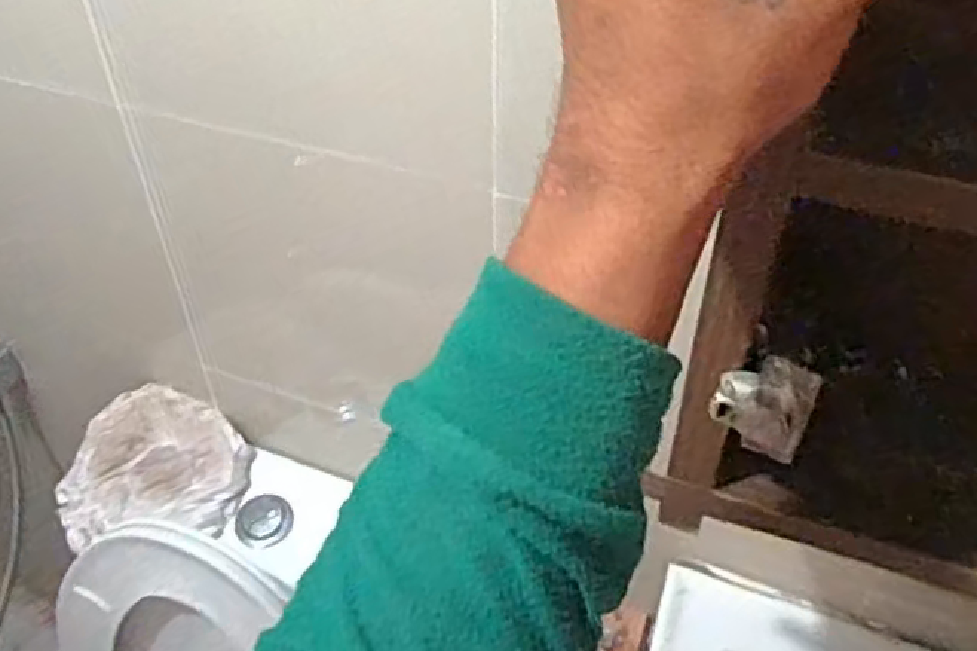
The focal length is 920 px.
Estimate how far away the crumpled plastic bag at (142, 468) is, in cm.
90.2
